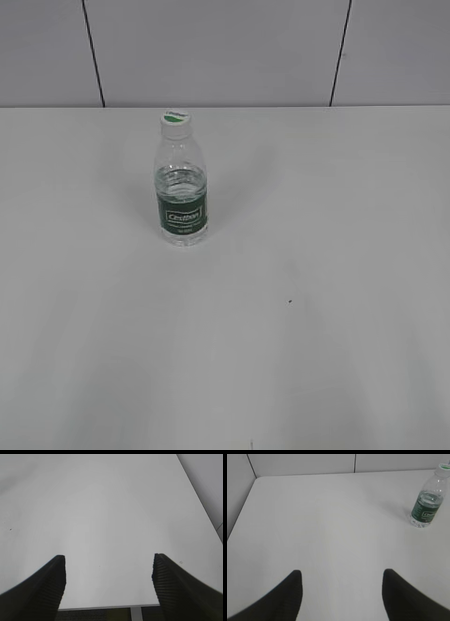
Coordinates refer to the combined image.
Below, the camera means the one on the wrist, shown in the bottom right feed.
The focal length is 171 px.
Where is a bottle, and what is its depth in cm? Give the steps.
Pixel: (428, 502)
Edge pixels: (416, 526), (447, 463)
Apparent span = sqrt((447 - 416)^2 + (526 - 463)^2) = 70 px
Real span: about 17.2 cm
Depth = focal length * real span / apparent span = 171 * 17.2 / 70 = 42.0 cm
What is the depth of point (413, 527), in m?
0.489
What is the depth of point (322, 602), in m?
0.351
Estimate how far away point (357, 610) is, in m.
0.341
